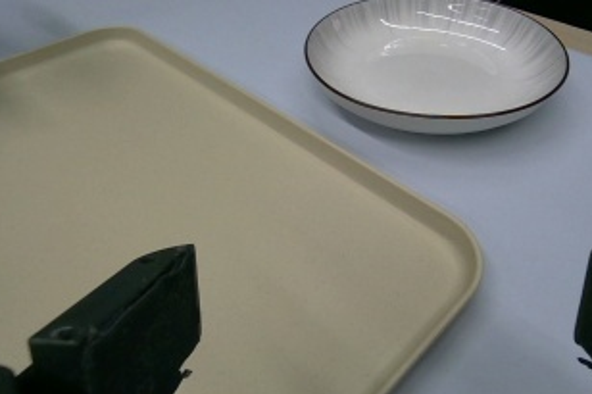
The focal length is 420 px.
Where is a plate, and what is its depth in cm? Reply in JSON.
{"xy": [437, 66], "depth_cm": 32.4}
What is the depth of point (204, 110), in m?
0.292
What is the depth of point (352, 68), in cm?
32.3
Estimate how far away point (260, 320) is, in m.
0.187
